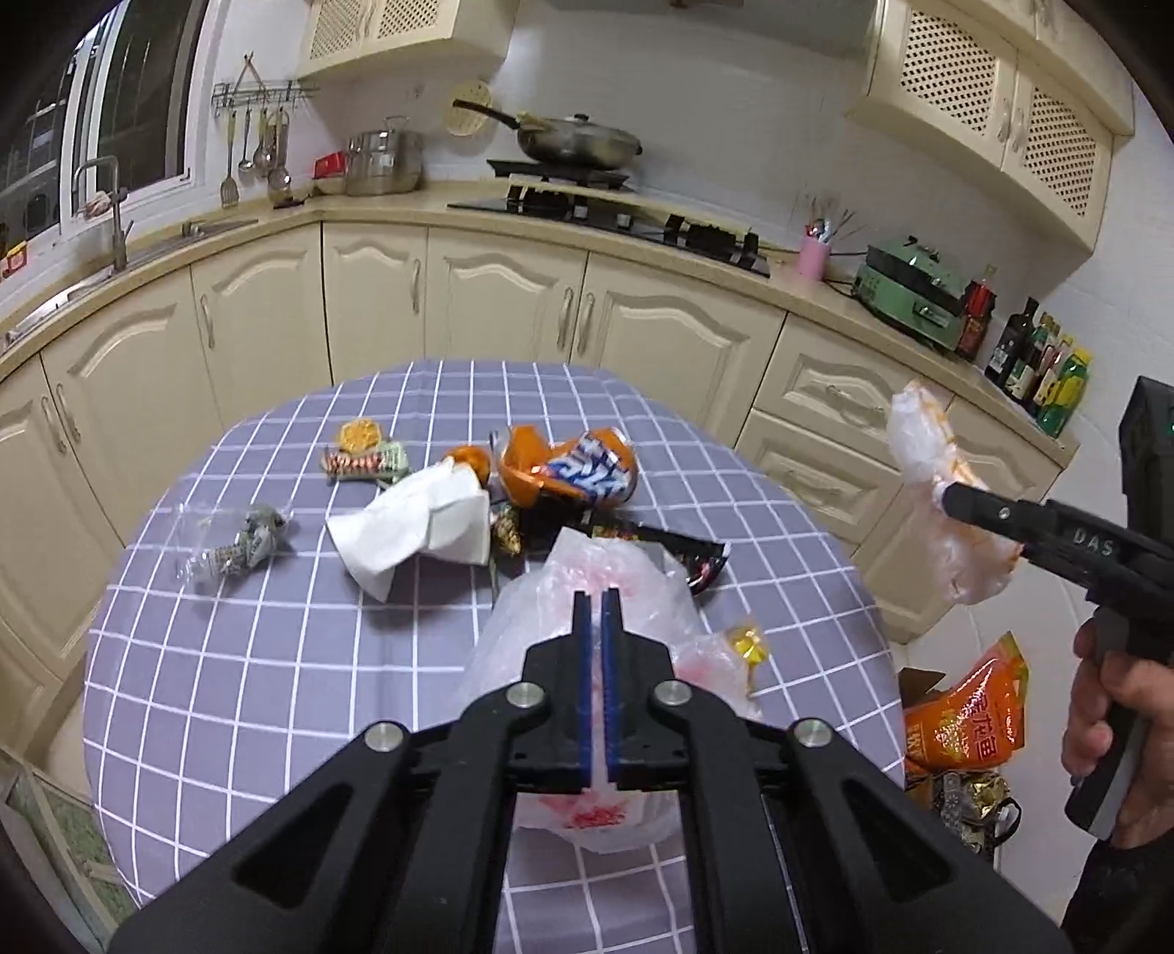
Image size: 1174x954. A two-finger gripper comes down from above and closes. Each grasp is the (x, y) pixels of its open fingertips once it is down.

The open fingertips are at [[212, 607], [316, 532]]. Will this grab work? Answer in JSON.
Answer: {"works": false, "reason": "slips"}

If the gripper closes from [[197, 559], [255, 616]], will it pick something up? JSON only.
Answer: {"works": false, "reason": "slips"}

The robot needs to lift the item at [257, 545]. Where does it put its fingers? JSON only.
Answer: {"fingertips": [[200, 564], [311, 526]]}

